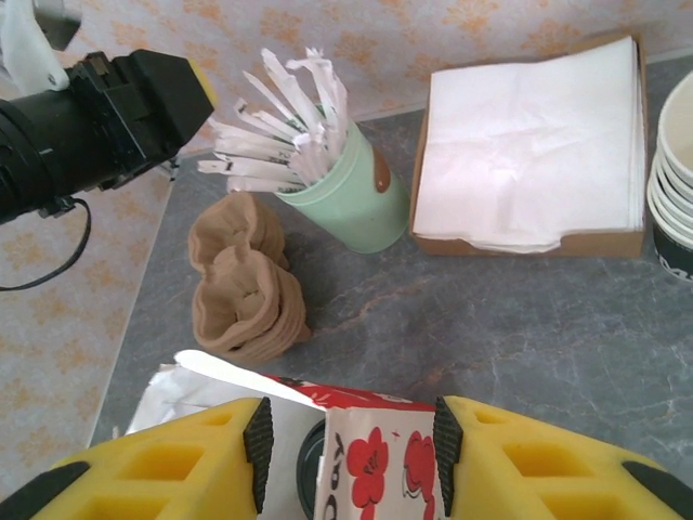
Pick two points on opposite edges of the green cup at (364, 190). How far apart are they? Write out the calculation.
True span ≈ 9.5 cm
Edges: (324, 229), (387, 168)
Span in pixels = √((387 - 324)² + (229 - 168)²) = 88 px
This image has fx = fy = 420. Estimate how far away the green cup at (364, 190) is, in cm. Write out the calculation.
Depth = focal length · true span / span in pixels = 420 · 9.5 / 88 = 45.3 cm
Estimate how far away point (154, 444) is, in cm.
7.0
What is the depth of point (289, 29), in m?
0.513
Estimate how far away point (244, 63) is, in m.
0.580
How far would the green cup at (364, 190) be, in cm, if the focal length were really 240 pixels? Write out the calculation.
Depth = focal length · true span / span in pixels = 240 · 9.5 / 88 = 25.9 cm
